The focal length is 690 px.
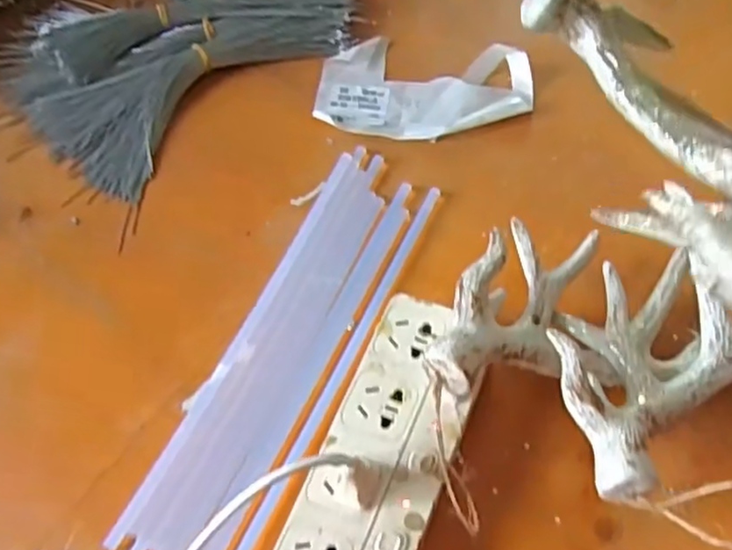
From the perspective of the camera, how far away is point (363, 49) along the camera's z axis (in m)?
0.583

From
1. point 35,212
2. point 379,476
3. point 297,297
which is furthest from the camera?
point 35,212

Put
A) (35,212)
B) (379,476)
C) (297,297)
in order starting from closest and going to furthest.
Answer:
(379,476) < (297,297) < (35,212)

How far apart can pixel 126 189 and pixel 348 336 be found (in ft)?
0.658

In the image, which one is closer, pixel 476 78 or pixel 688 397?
pixel 688 397

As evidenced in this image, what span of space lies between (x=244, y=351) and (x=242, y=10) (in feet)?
1.000

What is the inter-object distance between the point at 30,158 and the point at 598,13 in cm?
40.9

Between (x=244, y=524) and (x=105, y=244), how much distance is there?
222mm

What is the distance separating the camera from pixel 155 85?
559mm

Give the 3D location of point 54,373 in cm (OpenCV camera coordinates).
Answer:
(-18.5, 6.1, 43.9)

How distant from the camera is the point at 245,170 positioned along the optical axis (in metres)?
0.523

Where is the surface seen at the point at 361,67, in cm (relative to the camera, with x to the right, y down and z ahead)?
(-0.2, -16.4, 57.5)

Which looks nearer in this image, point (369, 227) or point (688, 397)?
point (688, 397)

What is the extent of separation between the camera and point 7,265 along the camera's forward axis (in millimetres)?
485

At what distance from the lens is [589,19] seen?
33.9 centimetres

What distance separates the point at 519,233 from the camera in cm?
43.7

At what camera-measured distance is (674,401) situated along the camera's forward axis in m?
0.366

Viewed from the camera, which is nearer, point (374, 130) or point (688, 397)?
point (688, 397)

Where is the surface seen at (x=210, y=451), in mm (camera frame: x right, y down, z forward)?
(-89, 102, 404)

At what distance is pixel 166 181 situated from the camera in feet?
1.724

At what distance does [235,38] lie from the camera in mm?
582

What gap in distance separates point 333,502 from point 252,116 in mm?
311

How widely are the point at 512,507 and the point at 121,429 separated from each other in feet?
0.761
